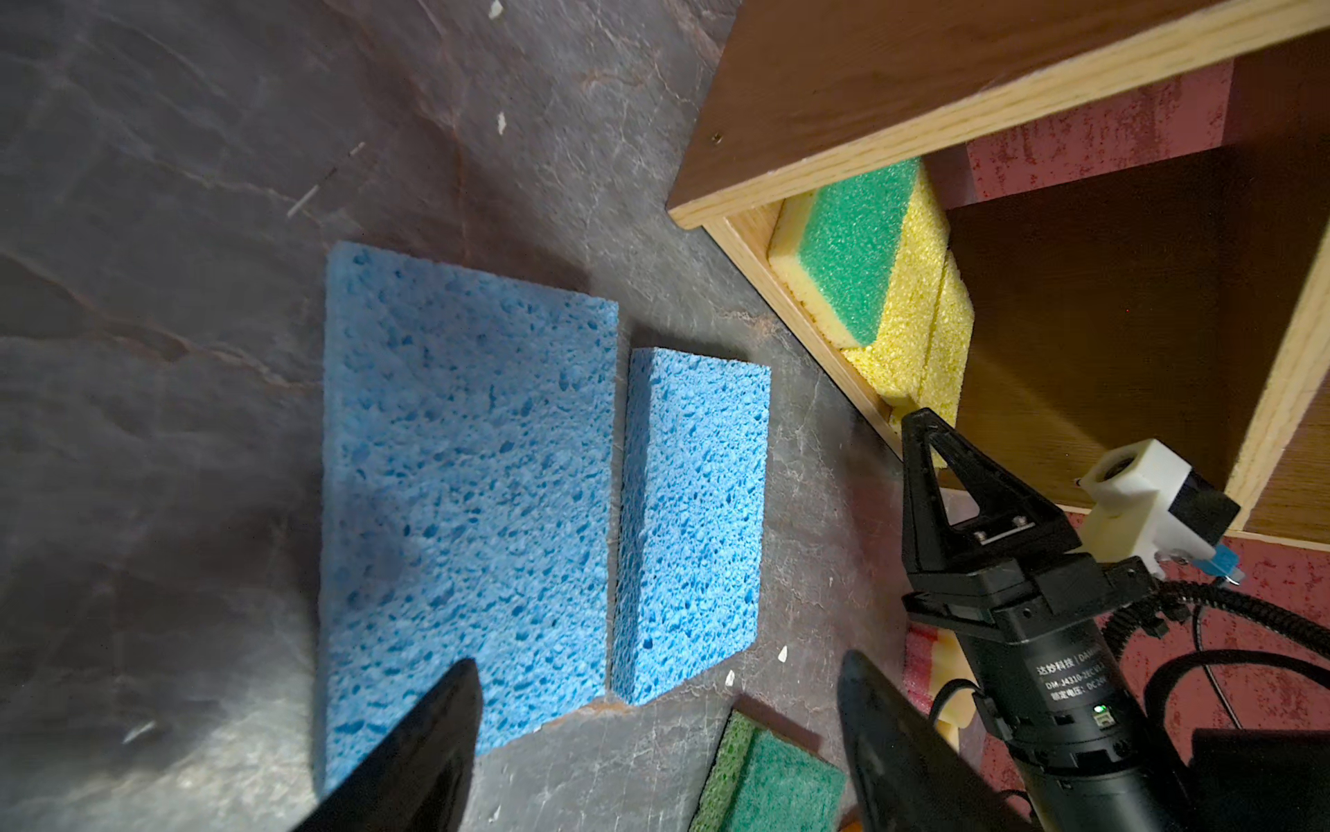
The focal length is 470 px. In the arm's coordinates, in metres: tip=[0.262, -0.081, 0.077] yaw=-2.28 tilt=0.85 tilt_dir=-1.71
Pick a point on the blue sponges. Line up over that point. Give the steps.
Blue sponges: at (468, 469)
Where the gripper would land: (522, 601)
Error right in the image ≈ -0.015 m
Error up in the image ≈ 0.037 m
Image right, in the arm's axes = (cos(yaw), sin(yaw)) = (cos(-2.28), sin(-2.28)) = (-0.651, -0.759)
Image up, in the arm's axes = (-sin(yaw), cos(yaw)) = (0.759, -0.651)
Move = error right × image right + error up × image up = -0.015 × (-0.651, -0.759) + 0.037 × (0.759, -0.651) = (0.038, -0.013) m
New position = tip + move = (0.262, -0.081) + (0.038, -0.013) = (0.300, -0.094) m
Distance to move = √(0.038² + (-0.013)²) = 0.040 m
Lined up before the move (within 0.02 m)? 0.040 ≥ 0.02, so no
